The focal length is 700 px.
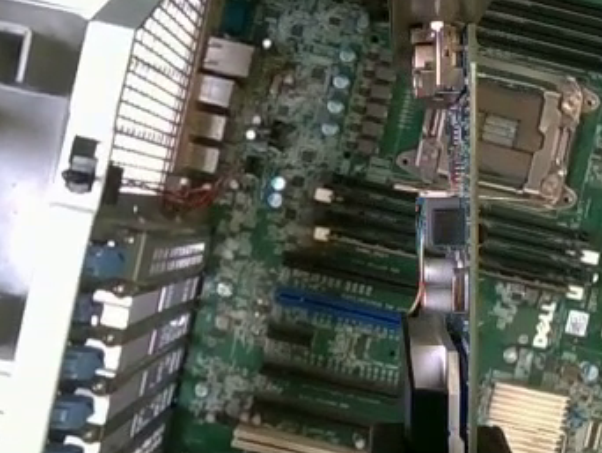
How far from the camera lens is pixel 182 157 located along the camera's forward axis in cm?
37.2

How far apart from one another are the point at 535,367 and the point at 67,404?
24.2 centimetres

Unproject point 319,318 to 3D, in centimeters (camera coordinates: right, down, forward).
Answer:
(1.1, 5.1, 38.8)

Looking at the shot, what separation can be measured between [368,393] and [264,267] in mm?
91

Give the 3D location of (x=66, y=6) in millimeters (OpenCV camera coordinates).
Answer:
(-135, -128, 422)

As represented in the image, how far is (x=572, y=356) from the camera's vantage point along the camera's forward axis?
37.5cm

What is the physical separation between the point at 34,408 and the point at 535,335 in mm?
255

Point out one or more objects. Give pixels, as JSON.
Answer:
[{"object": "gpu", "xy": [439, 244]}]

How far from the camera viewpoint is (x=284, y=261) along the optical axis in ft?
1.277

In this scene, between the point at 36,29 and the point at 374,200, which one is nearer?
the point at 374,200

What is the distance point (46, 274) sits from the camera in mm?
252

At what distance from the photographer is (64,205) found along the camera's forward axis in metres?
0.251

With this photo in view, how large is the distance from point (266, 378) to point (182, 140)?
0.451 ft

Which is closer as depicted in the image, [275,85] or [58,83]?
[275,85]

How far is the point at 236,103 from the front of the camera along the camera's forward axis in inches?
14.96

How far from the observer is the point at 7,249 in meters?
0.428

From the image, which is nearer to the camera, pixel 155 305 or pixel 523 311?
pixel 155 305

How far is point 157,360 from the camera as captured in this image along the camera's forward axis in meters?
0.354
